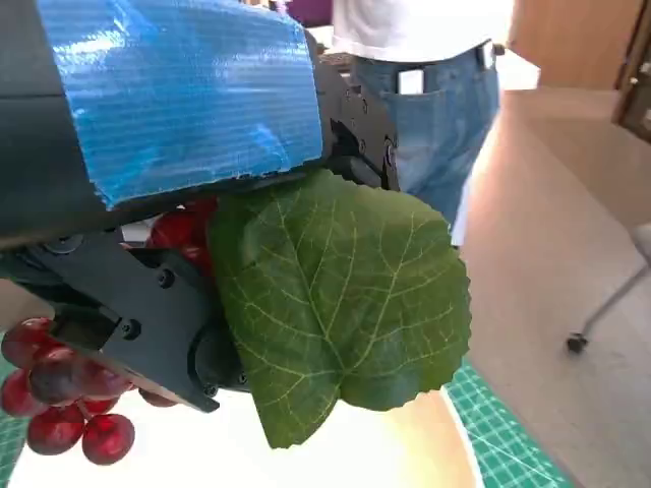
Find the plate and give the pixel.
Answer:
(234,451)

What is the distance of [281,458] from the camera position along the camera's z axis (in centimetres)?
25.9

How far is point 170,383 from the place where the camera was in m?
0.08

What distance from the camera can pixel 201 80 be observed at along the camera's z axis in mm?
62

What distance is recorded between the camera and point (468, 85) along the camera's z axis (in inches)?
29.98

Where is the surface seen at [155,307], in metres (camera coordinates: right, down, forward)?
(-0.034, 0.012, 0.080)

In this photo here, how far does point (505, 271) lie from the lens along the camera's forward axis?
5.247 ft

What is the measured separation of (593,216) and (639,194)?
1.237ft

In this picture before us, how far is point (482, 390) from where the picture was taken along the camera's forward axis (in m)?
0.29

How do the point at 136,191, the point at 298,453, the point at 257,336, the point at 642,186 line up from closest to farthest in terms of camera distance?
the point at 136,191 → the point at 257,336 → the point at 298,453 → the point at 642,186

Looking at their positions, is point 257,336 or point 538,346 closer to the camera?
point 257,336

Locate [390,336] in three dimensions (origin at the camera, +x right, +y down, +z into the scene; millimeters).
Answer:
(14, 19, 83)

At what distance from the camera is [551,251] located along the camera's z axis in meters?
1.69

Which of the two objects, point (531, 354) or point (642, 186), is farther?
point (642, 186)

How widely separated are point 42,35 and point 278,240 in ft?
0.16

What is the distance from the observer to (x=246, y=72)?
0.07 meters

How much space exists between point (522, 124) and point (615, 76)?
91.2 centimetres

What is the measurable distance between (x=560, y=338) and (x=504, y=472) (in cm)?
127.8

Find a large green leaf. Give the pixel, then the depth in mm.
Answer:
(341, 305), 84 mm
